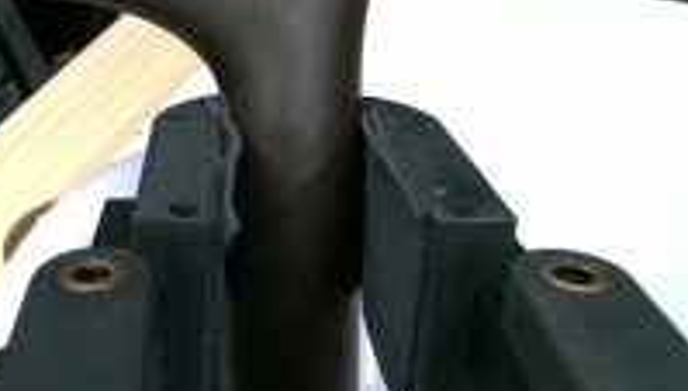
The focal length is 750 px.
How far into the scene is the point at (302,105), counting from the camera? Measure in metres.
I'd estimate 0.098 metres.
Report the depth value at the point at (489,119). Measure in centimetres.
The camera is 35.1 centimetres from the point at (489,119).
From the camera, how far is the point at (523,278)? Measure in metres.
Roughly 0.077 metres from the viewpoint.
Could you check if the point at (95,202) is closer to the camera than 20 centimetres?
No
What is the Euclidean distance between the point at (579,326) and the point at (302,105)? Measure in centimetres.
They're about 4.5 centimetres apart.
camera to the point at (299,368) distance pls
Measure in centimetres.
The depth is 10.0 centimetres.
